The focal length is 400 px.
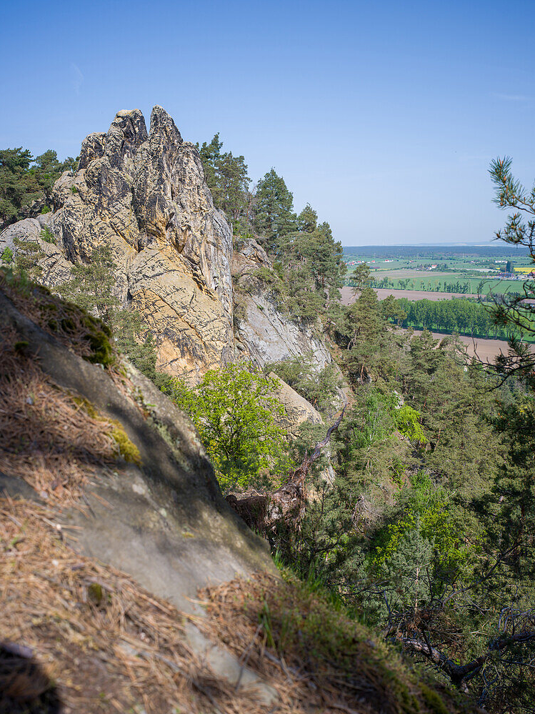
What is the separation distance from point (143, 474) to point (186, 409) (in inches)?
577

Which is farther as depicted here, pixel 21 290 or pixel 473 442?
pixel 473 442

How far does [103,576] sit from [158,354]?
26.0 meters

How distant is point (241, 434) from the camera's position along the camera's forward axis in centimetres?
1627

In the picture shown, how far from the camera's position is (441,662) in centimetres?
417

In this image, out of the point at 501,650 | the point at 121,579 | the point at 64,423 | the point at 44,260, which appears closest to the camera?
the point at 121,579

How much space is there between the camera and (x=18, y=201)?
3816 centimetres

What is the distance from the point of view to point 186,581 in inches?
101

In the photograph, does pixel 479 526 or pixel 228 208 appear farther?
pixel 228 208

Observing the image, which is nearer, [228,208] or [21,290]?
[21,290]

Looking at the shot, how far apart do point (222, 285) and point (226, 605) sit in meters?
29.1

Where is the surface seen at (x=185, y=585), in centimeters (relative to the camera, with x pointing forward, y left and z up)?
(254, 53, -146)

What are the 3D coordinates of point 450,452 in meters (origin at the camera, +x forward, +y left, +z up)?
(30.27, -13.83, -7.25)

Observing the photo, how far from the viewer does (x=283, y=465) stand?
1758 cm

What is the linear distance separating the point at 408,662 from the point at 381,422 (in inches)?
1098

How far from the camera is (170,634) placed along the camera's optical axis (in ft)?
7.08

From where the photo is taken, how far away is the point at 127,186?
29711mm

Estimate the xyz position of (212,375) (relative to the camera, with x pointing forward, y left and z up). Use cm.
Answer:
(1702, 234, -79)

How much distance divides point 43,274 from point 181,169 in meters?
12.2

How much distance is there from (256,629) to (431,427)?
37.9 meters

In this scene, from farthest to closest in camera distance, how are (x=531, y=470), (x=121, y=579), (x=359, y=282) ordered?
(x=359, y=282)
(x=531, y=470)
(x=121, y=579)

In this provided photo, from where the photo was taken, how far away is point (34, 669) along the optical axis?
1648 millimetres

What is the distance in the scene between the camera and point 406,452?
99.2ft
